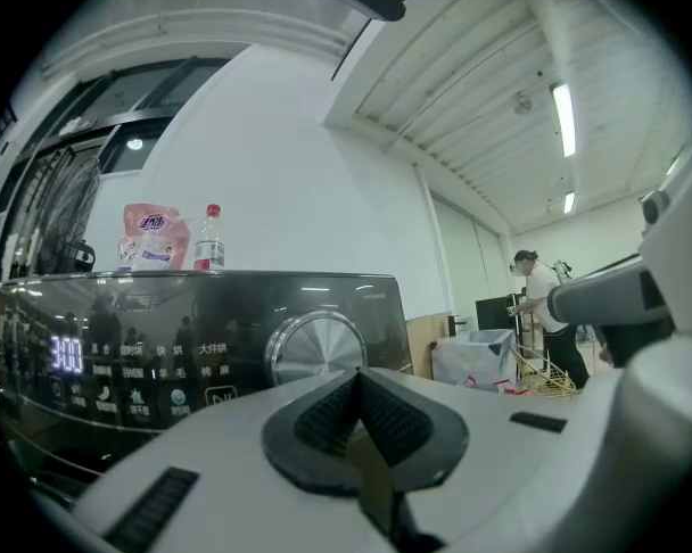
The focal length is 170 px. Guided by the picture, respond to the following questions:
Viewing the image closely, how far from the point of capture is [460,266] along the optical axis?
6.504 feet

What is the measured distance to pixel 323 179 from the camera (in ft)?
3.50

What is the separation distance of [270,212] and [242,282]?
92.1 cm

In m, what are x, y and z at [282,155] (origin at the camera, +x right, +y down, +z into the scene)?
(-0.418, -0.793, 0.959)

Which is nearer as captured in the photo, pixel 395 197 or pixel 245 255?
pixel 245 255

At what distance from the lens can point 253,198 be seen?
833 millimetres

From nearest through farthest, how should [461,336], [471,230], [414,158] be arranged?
1. [461,336]
2. [414,158]
3. [471,230]

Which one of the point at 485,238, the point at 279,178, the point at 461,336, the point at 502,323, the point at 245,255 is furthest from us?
the point at 485,238

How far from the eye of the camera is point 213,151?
753mm

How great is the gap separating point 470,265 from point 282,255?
2.50m

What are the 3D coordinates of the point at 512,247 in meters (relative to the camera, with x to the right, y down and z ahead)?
(4.034, -0.731, 3.112)

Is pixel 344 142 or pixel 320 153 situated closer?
pixel 320 153

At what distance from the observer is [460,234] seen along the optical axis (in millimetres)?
2178

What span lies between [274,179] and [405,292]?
1144 mm

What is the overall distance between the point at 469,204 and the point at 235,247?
3148 mm

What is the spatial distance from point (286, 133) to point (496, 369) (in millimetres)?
2053

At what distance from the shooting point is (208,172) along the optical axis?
73.3 centimetres

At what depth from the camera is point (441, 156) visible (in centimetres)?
173.3

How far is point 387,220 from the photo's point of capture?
126.0 centimetres

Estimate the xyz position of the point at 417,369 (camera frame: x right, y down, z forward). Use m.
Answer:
(0.504, 0.664, 1.075)

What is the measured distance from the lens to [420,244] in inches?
55.08

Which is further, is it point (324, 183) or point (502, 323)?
point (502, 323)

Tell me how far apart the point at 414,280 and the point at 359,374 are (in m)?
1.28
